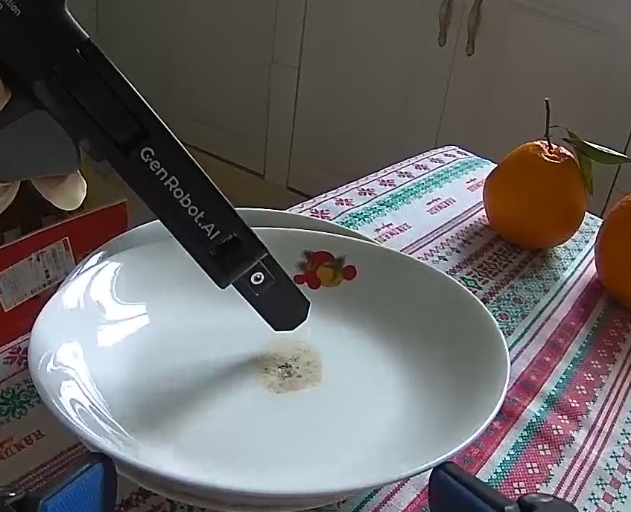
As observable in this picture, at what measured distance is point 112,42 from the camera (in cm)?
165.7

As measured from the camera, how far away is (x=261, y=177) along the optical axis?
1.498 meters

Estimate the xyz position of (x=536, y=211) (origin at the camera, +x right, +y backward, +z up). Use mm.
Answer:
(157, -376, 35)

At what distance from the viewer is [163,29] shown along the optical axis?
4.900 feet

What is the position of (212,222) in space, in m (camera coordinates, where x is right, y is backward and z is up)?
(-0.032, -0.170, 0.011)

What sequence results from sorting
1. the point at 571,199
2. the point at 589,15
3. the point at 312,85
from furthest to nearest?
the point at 312,85, the point at 589,15, the point at 571,199

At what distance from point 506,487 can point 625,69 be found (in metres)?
0.886

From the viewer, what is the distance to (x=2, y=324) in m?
0.722

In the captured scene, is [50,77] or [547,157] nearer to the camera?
[50,77]

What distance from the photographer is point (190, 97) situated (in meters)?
1.545

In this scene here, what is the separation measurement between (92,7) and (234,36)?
63.1 centimetres

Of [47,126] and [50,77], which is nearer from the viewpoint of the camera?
[50,77]

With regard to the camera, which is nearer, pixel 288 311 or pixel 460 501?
pixel 460 501

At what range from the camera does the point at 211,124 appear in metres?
1.531

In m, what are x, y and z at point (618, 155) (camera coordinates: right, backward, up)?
(0.208, -0.338, 0.075)

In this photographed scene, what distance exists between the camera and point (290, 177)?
1432 mm

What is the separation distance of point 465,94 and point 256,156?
622mm

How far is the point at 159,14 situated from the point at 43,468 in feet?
5.059

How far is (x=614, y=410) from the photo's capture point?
27.1 centimetres

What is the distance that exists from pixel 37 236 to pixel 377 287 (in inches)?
24.62

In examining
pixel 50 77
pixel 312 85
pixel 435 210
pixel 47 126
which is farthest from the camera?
pixel 312 85

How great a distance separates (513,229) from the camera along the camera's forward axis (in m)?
0.393

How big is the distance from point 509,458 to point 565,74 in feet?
2.898
